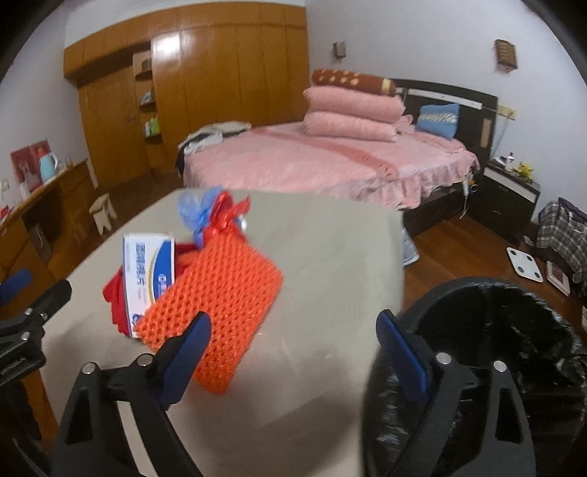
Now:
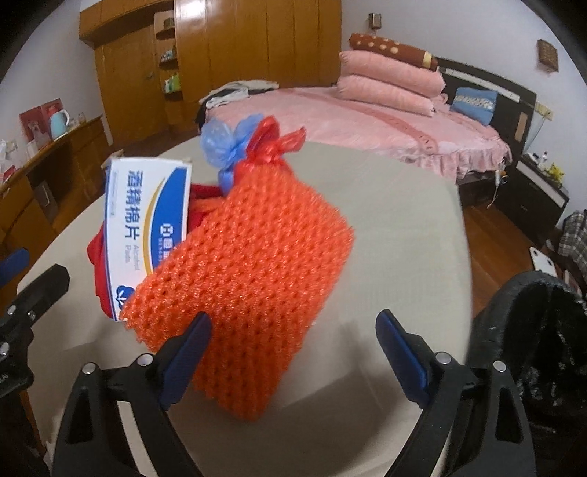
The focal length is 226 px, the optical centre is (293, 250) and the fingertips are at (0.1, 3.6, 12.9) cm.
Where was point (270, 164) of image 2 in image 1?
[225, 230]
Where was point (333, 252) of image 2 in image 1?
[266, 286]
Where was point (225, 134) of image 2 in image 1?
[195, 205]
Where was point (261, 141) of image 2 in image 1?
[220, 210]
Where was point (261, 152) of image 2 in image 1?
[220, 219]
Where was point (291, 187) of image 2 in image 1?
[238, 247]
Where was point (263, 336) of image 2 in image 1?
[225, 339]
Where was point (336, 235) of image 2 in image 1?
[269, 275]
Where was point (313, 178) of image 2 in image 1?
[268, 228]
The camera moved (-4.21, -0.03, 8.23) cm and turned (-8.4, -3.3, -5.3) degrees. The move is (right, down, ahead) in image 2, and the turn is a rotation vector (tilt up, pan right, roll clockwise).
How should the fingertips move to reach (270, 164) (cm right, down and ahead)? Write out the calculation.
In image 1: (225, 230)
Lens distortion: small
Corrected for the turn = (225, 230) rotated by (8.4, 3.3, 5.3) degrees = (241, 191)
Shift in x = 241 - 270 = -29 px
Pixels from centre = 241 - 293 = -52 px
Depth = (focal length · move right - pixels from centre · move ahead) / shift = (226 · (-4.21) - (-52) · 8.23) / (-29) = (-951.46 - (-427.96)) / (-29) = -523.5 / (-29) = 18.1 cm
Right of the camera ≈ -2.0 cm
Down from the camera ≈ -7.3 cm
Offset = (right, down, depth) - fingertips = (-2.0, -7.3, 18.1) - (0.1, 3.6, 12.9) = (-2.1, -10.9, 5.2) cm
Is that point where the fingertips would close? no
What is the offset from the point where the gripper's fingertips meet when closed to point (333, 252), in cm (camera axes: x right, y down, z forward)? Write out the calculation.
In image 1: (266, 286)
Lens distortion: small
Corrected for the turn = (266, 286) rotated by (8.4, 3.3, 5.3) degrees = (278, 251)
Shift in x = 278 - 333 = -55 px
Pixels from centre = 278 - 293 = -15 px
Depth = (focal length · move right - pixels from centre · move ahead) / shift = (226 · (-4.21) - (-15) · 8.23) / (-55) = (-951.46 - (-123.45)) / (-55) = -828.01 / (-55) = 15.1 cm
Right of the camera = (x - centre x) · depth / focal length = (333 - 293) · 15.1 / 226 = 2.7 cm
Down from the camera = (y - centre y) · depth / focal length = (252 - 250) · 15.1 / 226 = 0.1 cm
Offset = (right, down, depth) - fingertips = (2.7, 0.1, 15.1) - (0.1, 3.6, 12.9) = (2.6, -3.5, 2.2) cm
Is that point where the fingertips would close? no
